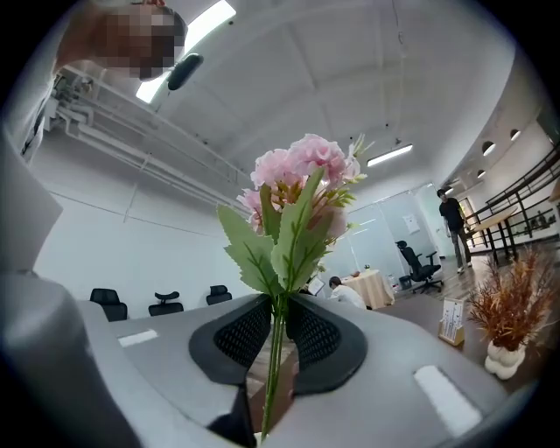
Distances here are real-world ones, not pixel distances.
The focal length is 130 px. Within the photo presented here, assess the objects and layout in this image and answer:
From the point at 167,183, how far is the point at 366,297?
378.7 cm

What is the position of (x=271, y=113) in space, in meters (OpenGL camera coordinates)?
(-0.162, 2.035, -1.944)

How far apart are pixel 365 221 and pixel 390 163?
2.084 m

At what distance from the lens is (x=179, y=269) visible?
5.637 feet

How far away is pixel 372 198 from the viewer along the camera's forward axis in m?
3.177

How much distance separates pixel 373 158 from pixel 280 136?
6.531 ft

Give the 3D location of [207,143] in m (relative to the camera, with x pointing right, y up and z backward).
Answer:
(-1.461, 1.660, -2.203)

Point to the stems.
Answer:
[276,351]

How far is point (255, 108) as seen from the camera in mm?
1801

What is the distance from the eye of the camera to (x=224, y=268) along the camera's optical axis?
246.4 centimetres

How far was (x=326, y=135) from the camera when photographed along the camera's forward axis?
2530mm

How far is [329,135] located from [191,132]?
2.854 m

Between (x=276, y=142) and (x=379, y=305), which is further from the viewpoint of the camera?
(x=276, y=142)

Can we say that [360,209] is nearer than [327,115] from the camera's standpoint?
No

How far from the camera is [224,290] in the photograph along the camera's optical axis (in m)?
2.086

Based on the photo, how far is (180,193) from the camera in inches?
86.69

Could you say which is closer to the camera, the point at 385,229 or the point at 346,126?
the point at 346,126

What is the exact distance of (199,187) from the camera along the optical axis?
1.964 metres
